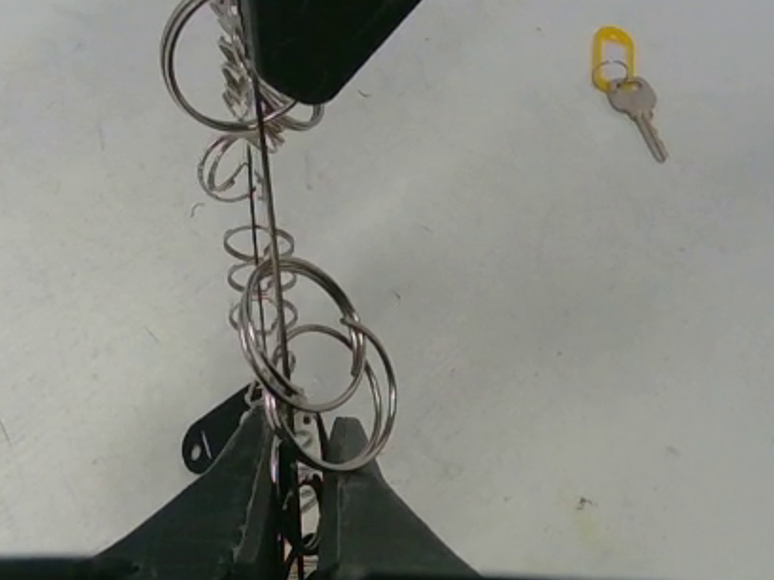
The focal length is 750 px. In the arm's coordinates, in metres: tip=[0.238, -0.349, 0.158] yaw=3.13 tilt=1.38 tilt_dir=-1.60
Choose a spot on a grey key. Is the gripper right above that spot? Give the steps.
Grey key: pixel (632, 97)
Where the gripper would land: (289, 571)
Gap right in the image: about 0.171 m
Gap up in the image: about 0.245 m
Image right, in the arm's axes = (cos(yaw), sin(yaw)) = (cos(3.13), sin(3.13)) = (-1.000, 0.012)
Image up, in the arm's axes = (-sin(yaw), cos(yaw)) = (-0.012, -1.000)
Move = gap right * image right + gap up * image up = 0.171 * (-1.000, 0.012) + 0.245 * (-0.012, -1.000) = (-0.174, -0.243) m
New position = tip + move = (0.238, -0.349) + (-0.174, -0.243) = (0.064, -0.592) m
Distance to move = sqrt((-0.174)^2 + (-0.243)^2) = 0.299 m
Lined up (within 0.02 m)? 0.299 >= 0.02, so no
